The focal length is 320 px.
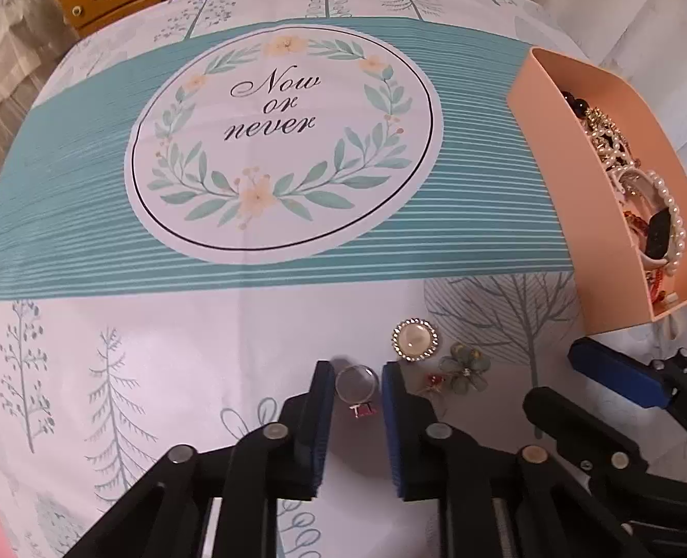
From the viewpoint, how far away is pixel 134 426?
0.120m

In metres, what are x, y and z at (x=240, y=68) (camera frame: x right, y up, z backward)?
(-0.075, 0.149, -0.180)

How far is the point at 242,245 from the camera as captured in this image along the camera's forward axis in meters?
0.144

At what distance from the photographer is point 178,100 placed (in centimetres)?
17.3

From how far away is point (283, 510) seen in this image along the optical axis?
112mm

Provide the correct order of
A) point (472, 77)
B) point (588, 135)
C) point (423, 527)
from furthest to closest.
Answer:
point (472, 77)
point (588, 135)
point (423, 527)

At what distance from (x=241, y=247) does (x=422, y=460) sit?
119 millimetres

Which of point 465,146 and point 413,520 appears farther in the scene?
point 465,146

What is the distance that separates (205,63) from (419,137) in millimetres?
174

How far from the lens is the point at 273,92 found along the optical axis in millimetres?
171

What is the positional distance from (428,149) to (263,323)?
12.5 centimetres

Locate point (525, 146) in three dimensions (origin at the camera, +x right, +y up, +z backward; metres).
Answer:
(0.114, 0.085, -0.164)

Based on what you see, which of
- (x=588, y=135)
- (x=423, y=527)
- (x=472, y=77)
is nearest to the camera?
(x=423, y=527)

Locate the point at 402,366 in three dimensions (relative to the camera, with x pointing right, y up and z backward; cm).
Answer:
(2.5, -3.8, -13.0)

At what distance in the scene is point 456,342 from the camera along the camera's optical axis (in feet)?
0.436

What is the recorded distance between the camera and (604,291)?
11.8cm

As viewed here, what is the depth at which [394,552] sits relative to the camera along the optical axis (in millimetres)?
106

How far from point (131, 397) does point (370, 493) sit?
4.86 inches

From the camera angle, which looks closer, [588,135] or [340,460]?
[340,460]

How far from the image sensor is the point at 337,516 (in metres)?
0.112

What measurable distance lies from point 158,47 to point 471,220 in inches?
12.05

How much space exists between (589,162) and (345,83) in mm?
150

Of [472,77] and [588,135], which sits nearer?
[588,135]
